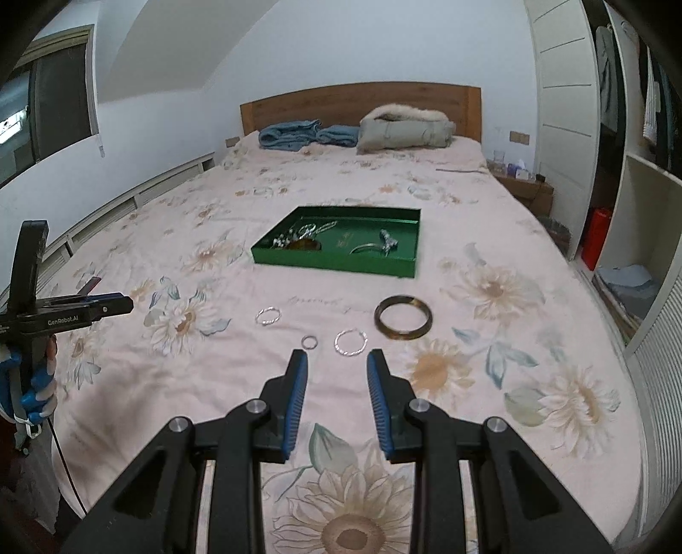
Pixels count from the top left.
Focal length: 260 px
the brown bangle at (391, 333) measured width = 0.08 m
